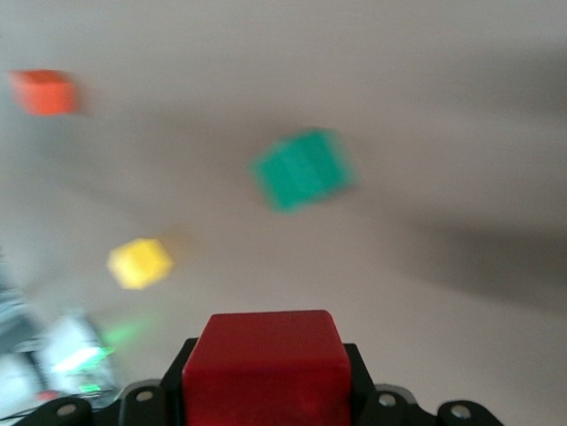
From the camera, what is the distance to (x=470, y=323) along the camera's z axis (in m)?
0.305

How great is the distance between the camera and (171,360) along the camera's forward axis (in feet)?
2.408

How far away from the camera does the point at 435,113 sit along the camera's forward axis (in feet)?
0.874

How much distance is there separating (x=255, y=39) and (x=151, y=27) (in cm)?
15.4

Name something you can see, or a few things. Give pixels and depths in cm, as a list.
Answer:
- block (265,380): 12.2 cm

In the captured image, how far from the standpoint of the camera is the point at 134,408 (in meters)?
0.111

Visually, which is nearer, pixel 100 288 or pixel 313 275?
pixel 313 275

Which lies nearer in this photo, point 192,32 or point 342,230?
point 342,230

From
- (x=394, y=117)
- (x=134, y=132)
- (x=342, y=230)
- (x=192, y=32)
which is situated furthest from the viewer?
(x=134, y=132)

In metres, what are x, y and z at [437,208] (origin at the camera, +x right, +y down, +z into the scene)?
(0.114, -0.003, 0.290)

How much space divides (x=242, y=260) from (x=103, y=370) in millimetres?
772

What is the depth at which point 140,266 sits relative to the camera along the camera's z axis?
0.596 m

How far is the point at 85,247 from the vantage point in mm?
809

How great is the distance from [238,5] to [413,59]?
168 mm

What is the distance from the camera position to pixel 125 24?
1.513ft

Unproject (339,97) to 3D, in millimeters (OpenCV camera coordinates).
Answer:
(44, -90, 311)

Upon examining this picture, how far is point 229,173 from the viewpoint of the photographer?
1.422ft

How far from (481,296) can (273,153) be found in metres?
0.190
